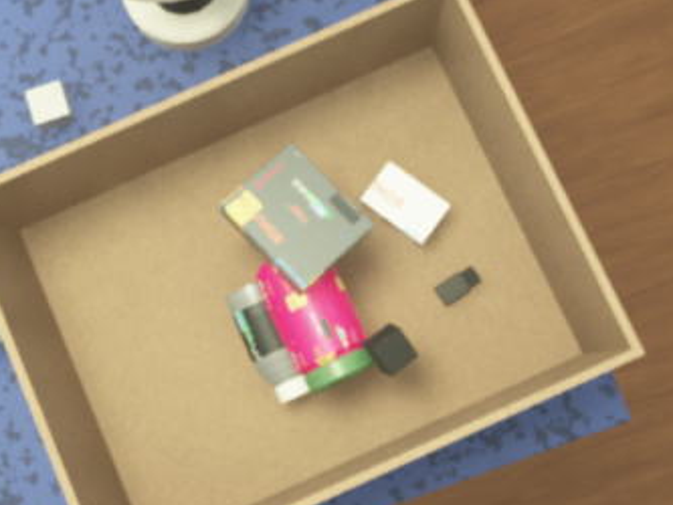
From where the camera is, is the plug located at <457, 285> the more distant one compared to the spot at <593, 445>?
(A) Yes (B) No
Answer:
(B) No
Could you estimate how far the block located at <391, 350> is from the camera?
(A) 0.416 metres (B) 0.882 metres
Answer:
(B) 0.882 metres
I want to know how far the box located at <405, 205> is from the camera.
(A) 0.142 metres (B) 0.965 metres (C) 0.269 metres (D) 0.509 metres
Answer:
(B) 0.965 metres
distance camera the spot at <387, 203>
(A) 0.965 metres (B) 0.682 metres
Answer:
(A) 0.965 metres
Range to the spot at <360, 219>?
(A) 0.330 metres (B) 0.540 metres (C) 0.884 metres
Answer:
(C) 0.884 metres
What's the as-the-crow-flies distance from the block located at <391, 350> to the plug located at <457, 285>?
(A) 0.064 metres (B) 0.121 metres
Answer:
(B) 0.121 metres
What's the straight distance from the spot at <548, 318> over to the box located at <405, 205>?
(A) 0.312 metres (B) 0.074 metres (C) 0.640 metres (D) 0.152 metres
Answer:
(D) 0.152 metres
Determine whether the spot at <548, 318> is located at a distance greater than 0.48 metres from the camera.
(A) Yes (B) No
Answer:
(A) Yes
